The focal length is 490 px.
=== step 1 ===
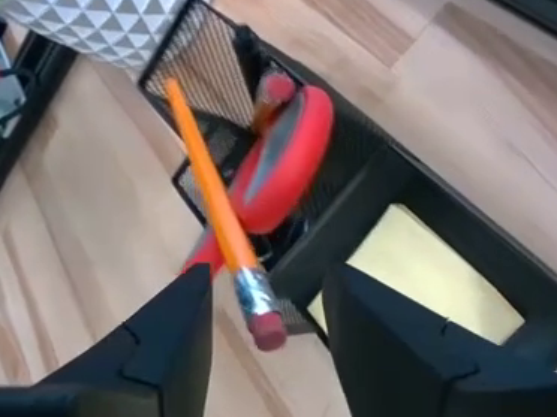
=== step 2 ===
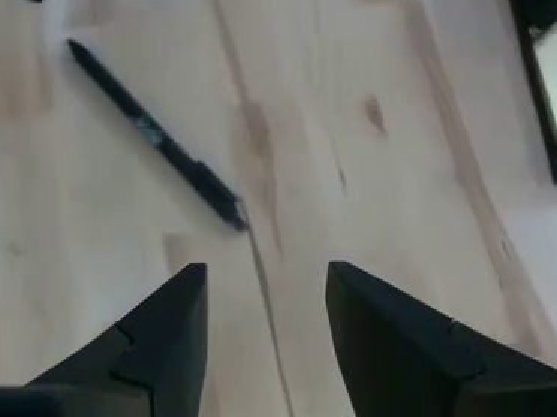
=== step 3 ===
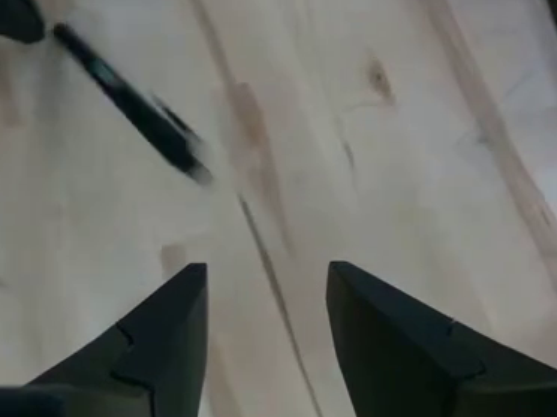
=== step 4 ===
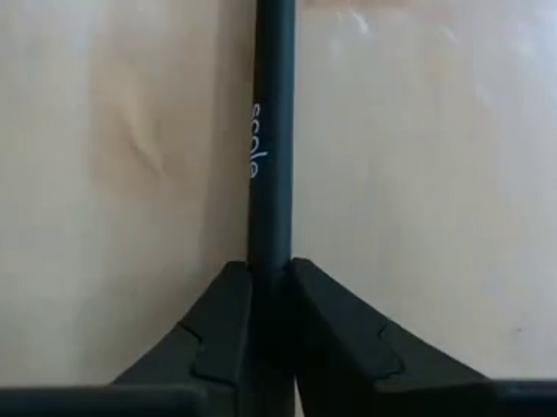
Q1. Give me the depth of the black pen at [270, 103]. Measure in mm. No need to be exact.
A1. 108 millimetres

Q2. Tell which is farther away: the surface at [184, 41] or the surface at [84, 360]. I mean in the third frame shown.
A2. the surface at [184, 41]

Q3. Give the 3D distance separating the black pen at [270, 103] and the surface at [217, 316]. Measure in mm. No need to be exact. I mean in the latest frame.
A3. 52 millimetres

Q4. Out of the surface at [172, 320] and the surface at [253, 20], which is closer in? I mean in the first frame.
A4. the surface at [172, 320]

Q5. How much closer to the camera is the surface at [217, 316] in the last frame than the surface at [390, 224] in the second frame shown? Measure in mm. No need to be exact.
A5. 184 millimetres

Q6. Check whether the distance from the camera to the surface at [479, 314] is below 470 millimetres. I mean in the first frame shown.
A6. yes

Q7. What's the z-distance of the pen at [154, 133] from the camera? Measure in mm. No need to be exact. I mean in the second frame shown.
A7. 253 millimetres

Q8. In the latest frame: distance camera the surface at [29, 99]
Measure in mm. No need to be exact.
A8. 105 millimetres

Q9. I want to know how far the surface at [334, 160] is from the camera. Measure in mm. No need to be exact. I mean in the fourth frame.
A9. 116 millimetres

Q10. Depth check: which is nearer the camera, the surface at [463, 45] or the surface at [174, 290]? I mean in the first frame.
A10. the surface at [174, 290]

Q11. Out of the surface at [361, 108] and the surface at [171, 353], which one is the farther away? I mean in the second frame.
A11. the surface at [361, 108]

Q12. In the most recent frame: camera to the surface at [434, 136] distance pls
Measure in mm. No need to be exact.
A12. 122 millimetres

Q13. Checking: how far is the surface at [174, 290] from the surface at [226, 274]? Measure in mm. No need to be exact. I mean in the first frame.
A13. 234 millimetres

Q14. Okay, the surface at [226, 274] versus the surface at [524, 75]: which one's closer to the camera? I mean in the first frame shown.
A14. the surface at [524, 75]

